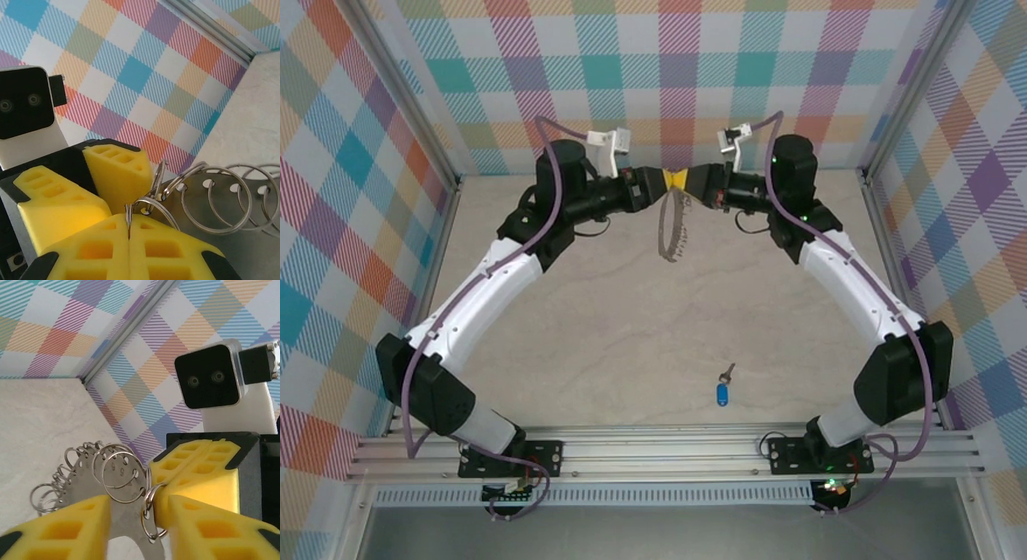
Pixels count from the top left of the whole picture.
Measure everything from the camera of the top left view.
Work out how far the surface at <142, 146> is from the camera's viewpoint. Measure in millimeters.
I'd estimate 767 mm.
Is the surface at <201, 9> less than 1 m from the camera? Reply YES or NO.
YES.
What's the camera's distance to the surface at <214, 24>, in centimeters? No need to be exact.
Somewhere near 72 cm.
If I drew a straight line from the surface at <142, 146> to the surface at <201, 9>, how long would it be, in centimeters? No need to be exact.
Approximately 45 cm.
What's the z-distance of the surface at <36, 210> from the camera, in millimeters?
The depth is 91 mm.
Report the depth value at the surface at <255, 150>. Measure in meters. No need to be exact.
Depth: 0.56 m.
